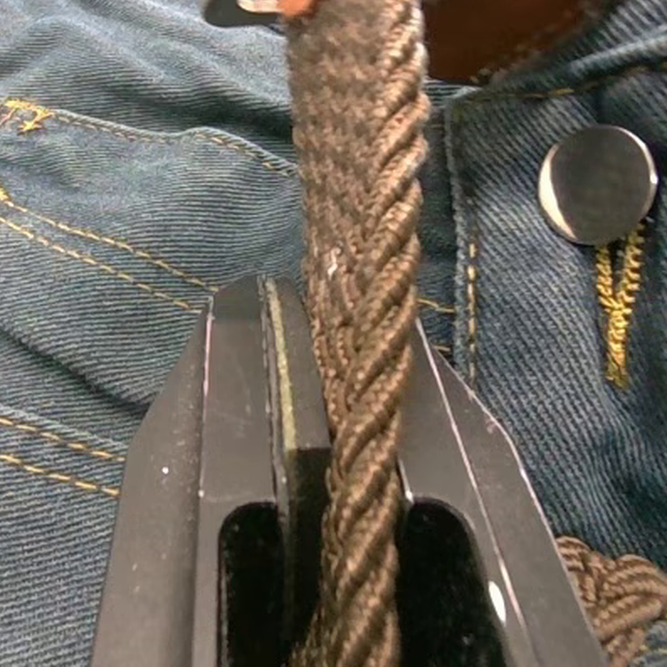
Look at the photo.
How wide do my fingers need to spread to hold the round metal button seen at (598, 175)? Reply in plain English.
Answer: Width-wise, the round metal button seen at (598, 175) comes in at 16 millimeters.
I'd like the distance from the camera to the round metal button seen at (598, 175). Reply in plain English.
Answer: In this image, the depth of the round metal button seen at (598, 175) is roughly 91 millimeters.
